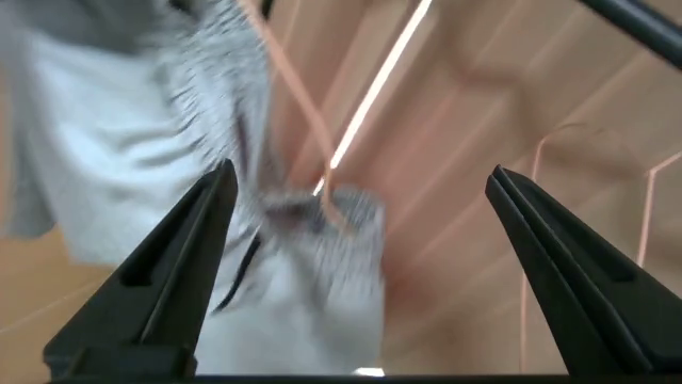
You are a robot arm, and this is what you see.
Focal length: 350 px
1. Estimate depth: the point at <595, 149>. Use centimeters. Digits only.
48.9
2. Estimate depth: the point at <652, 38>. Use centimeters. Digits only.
24.8
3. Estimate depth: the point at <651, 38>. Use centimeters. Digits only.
24.8
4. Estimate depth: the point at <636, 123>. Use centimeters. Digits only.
44.7
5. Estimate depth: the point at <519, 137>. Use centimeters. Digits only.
53.8
